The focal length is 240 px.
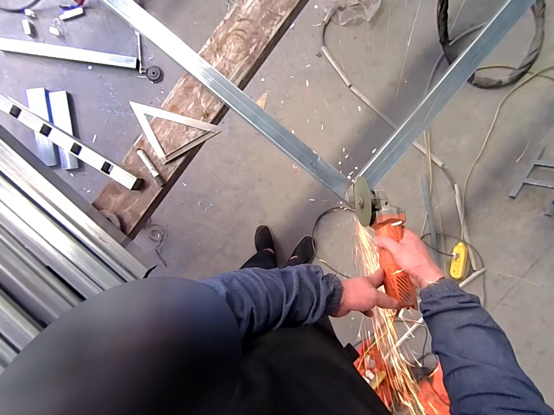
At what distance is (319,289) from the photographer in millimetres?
389

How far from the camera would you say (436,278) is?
44.4 centimetres

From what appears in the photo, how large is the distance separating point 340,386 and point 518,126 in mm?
1841

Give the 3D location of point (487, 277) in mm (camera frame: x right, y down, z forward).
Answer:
(1282, 428, 1455)

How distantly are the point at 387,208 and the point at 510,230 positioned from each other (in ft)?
4.606

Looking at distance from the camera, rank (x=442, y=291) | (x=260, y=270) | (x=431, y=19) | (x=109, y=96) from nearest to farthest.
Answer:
(x=260, y=270)
(x=442, y=291)
(x=431, y=19)
(x=109, y=96)

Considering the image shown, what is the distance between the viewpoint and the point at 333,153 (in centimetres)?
140.3

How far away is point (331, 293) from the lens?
1.301 feet

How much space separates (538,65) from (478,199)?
0.953 meters

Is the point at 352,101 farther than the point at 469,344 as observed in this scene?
Yes

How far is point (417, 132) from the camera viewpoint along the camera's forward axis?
61.3 cm

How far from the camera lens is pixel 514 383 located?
0.322 meters

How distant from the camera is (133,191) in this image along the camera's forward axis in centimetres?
72.6

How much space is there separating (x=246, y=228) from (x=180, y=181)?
1.584 feet

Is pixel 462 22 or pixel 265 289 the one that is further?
pixel 462 22

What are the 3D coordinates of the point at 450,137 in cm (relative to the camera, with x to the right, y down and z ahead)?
(100.4, -40.2, 138.2)

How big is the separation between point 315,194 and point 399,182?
1.630ft

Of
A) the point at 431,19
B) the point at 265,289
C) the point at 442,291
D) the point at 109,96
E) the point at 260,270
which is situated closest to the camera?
the point at 265,289

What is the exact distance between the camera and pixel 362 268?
588 millimetres

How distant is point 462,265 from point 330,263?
0.745 metres

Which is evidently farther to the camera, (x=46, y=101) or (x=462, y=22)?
(x=46, y=101)

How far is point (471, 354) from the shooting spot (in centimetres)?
36.0

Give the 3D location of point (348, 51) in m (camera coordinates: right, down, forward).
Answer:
(0.419, -0.920, 1.410)
